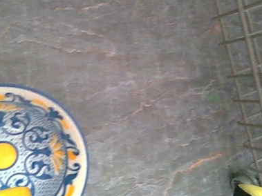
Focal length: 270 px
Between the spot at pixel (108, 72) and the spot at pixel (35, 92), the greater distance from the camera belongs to the spot at pixel (108, 72).
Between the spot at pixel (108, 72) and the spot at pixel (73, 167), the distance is 11.3 cm.
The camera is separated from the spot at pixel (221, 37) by 36.3 cm.
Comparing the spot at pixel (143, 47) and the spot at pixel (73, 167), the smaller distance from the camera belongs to the spot at pixel (73, 167).
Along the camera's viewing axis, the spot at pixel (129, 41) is 30.3 cm out.
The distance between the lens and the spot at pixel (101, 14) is 28.9 cm.
